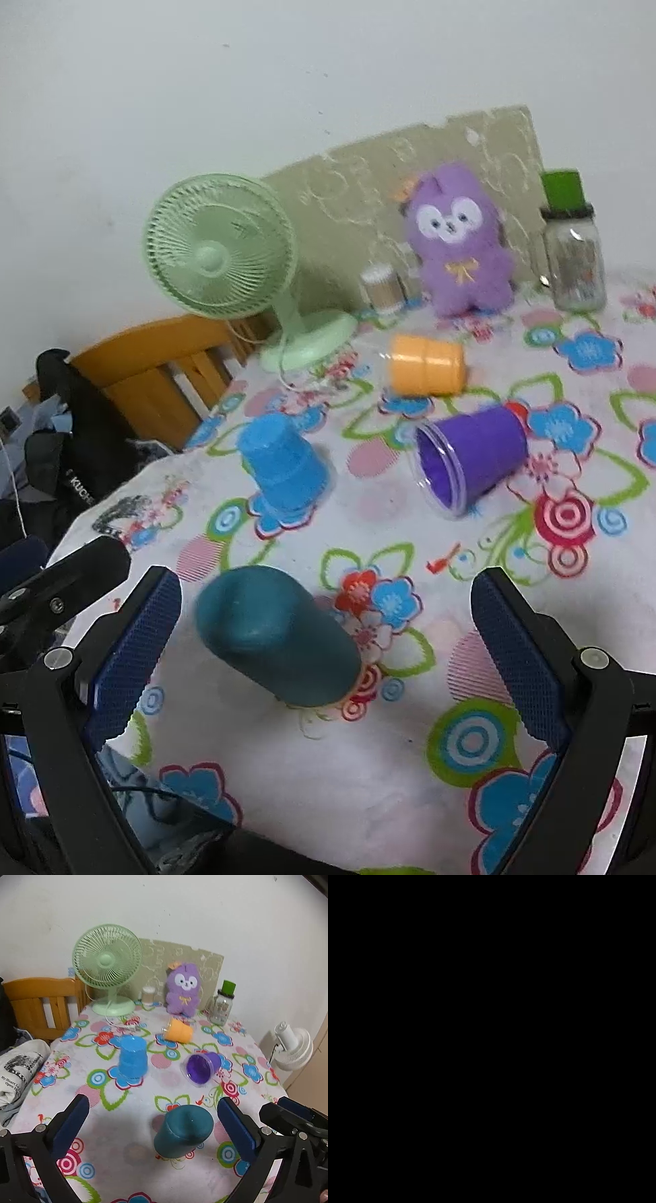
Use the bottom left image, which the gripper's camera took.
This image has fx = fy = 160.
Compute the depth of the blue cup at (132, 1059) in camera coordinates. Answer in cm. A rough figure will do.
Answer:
Estimated at 30 cm.
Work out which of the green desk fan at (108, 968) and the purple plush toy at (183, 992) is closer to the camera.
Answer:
The green desk fan is closest.
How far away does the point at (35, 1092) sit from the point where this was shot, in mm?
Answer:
About 235 mm.
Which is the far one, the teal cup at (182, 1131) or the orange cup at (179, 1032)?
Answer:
My answer is the orange cup.
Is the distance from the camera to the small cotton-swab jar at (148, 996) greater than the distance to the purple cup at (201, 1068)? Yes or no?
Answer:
yes
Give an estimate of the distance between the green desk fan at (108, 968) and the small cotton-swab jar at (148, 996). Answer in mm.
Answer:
They're about 255 mm apart.
